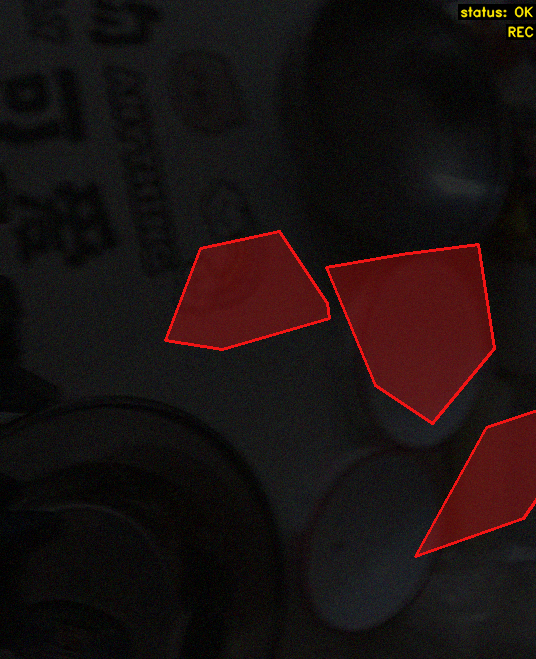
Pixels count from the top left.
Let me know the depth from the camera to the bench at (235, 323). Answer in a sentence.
The image puts the bench at (235, 323) at a depth of 10.4 inches.
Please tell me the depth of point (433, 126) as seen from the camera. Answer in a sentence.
Measured from the camera, point (433, 126) is 11.0 inches away.
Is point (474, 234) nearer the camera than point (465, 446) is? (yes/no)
yes
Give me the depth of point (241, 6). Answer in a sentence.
The estimated depth of point (241, 6) from the camera is 10.3 inches.
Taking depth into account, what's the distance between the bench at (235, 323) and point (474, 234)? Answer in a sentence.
The distance from the bench at (235, 323) to point (474, 234) is 4.6 inches.
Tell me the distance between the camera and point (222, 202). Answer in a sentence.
Along the camera's viewing axis, point (222, 202) is 10.2 inches out.
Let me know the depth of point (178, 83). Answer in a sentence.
The camera depth at point (178, 83) is 9.7 inches.
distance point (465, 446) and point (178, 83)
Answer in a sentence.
The segment joining point (465, 446) and point (178, 83) has a length of 9.3 inches.
